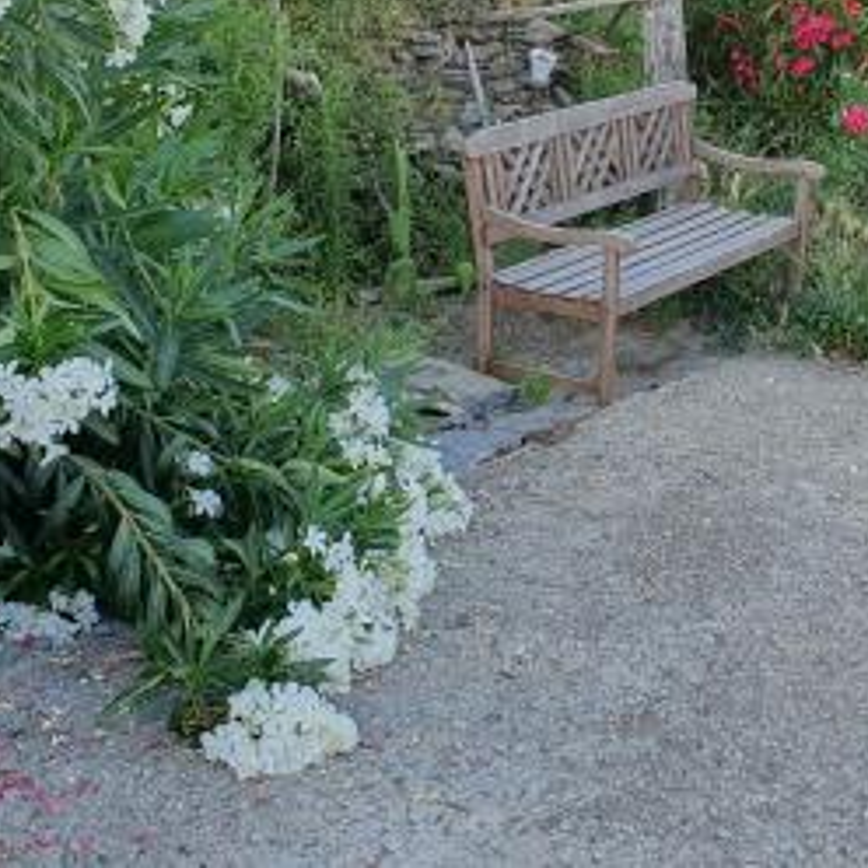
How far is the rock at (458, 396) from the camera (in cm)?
615.4
